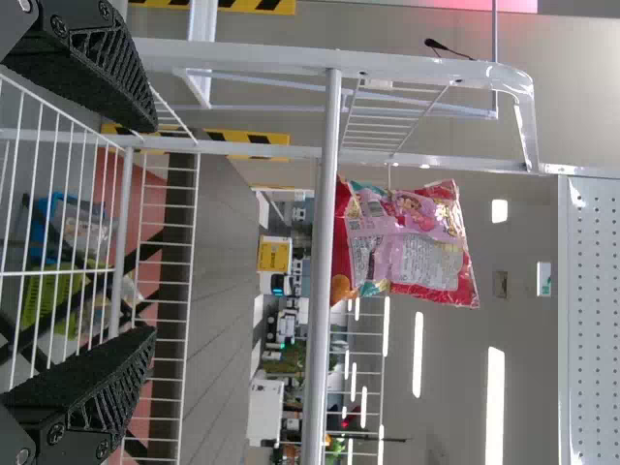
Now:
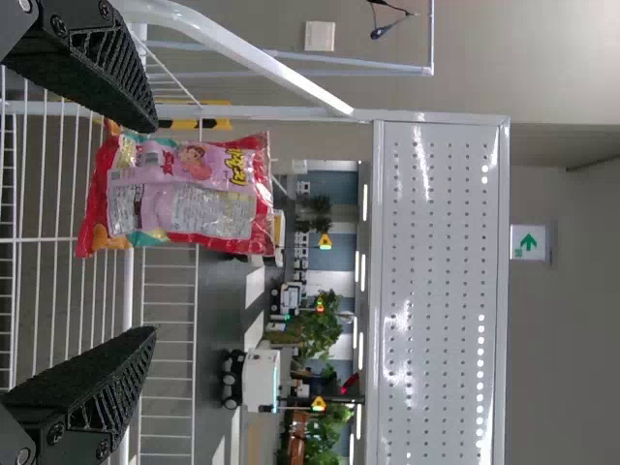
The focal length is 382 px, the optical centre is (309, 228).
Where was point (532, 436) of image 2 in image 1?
out of view
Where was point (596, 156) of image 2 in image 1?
hidden
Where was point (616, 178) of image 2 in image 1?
hidden
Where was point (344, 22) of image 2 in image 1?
hidden
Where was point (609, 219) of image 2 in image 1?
hidden
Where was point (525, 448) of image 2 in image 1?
out of view
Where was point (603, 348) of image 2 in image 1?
hidden
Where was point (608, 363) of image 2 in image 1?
hidden
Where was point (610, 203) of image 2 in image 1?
hidden
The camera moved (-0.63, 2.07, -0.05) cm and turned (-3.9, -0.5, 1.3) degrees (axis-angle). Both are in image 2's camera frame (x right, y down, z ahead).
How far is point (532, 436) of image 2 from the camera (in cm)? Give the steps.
Same point in image 1: out of view, so can't triangulate
Depth by eye ≈ 235.8 cm
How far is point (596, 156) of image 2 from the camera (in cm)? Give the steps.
Same point in image 1: hidden, so can't triangulate
Depth by eye ≈ 193.9 cm
